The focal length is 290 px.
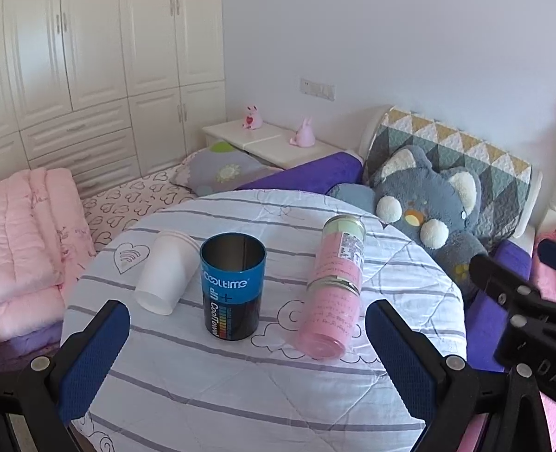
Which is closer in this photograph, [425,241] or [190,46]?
[425,241]

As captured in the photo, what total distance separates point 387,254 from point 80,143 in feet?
6.242

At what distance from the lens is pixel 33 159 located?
1298 millimetres

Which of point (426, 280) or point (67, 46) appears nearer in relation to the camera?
point (426, 280)

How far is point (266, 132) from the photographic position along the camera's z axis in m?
1.688

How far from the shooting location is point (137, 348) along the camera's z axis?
0.903 feet

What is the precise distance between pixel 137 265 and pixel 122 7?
1852 millimetres

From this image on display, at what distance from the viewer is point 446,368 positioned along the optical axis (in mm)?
66

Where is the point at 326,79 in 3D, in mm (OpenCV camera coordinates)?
(274, -771, 1369)

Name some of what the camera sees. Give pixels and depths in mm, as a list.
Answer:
- white paper cup [165,270]: 315 mm
- round table [252,416]: 229 mm
- bedside cabinet [266,139]: 1574 mm

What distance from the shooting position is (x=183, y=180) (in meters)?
1.424

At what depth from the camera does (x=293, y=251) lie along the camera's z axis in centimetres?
43.6

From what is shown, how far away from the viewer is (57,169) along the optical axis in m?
1.164

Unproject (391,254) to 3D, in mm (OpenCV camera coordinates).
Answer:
(184, 46, 436)

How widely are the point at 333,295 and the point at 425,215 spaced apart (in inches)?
26.72

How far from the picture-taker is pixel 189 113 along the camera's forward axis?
1.962 meters

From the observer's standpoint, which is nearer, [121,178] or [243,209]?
[243,209]

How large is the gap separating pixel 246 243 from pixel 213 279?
0.061 metres
